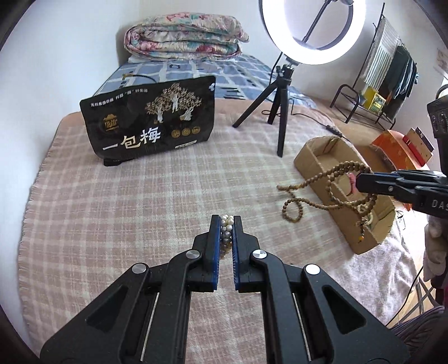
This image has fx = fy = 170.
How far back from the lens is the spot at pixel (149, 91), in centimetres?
22.6
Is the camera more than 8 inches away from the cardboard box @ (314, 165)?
yes
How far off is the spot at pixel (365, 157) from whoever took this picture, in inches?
44.7
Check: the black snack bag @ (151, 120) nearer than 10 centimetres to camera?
no
